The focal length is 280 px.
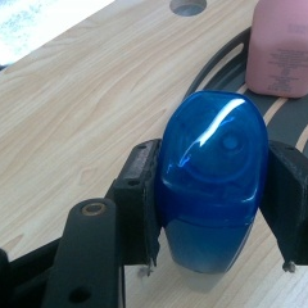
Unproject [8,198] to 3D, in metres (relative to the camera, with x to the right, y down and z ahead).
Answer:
(-0.133, 0.041, 0.273)

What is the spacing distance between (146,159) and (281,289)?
17.4 cm

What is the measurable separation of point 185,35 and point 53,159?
0.21m

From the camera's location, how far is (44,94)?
1.078 feet

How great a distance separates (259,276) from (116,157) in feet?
0.54

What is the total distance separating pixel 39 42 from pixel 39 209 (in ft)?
4.08

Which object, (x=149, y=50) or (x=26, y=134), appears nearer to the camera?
(x=26, y=134)

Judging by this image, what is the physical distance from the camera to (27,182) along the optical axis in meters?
0.28

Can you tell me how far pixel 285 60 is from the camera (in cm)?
22.9

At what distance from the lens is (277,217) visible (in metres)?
0.09

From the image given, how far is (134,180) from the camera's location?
81 millimetres

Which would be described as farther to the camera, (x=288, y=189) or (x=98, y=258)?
(x=288, y=189)

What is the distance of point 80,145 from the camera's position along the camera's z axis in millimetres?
288

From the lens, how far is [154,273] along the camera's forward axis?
220mm

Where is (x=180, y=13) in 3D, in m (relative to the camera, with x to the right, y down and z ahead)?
(0.036, -0.187, 0.365)

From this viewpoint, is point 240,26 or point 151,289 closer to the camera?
point 151,289

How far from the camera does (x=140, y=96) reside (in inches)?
12.03

